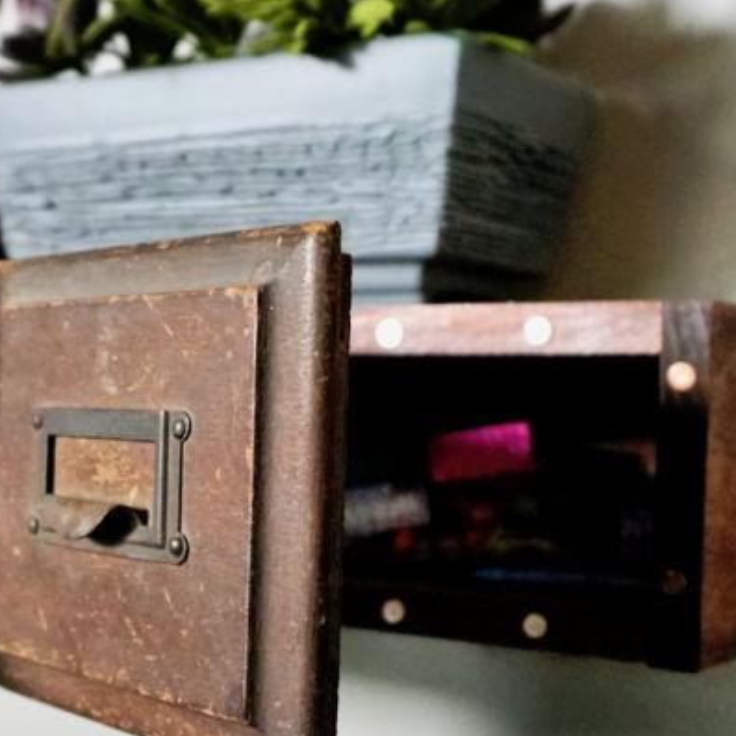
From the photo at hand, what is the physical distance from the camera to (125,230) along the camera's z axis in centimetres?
70

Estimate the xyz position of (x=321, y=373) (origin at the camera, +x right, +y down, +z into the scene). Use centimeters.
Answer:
(-2, 0, 44)

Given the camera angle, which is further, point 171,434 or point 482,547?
point 482,547

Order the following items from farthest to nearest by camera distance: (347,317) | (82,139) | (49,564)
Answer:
(82,139)
(49,564)
(347,317)

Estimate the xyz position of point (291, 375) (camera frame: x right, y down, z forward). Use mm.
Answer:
(-26, 2, 451)

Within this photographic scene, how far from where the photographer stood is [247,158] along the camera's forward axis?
0.65 m

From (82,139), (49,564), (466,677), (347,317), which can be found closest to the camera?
(347,317)

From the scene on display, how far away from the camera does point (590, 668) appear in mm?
799

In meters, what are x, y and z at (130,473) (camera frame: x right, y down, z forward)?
(-0.09, 0.04, 0.51)

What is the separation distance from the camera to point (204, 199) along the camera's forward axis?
67 centimetres

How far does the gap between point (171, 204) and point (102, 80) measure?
0.07m

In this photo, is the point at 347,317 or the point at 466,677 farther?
the point at 466,677

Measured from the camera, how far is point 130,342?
0.52m

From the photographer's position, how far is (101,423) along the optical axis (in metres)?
0.52

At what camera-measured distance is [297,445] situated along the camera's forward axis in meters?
0.45

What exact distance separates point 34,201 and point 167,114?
0.11 m

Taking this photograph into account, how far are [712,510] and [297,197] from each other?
0.24 meters

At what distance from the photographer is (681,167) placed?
30.6 inches

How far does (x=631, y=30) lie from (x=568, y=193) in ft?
0.36

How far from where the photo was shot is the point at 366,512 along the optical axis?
71 cm

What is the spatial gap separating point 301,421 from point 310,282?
47mm

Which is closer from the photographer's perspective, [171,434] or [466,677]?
[171,434]

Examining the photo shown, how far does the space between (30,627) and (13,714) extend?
20.7 inches
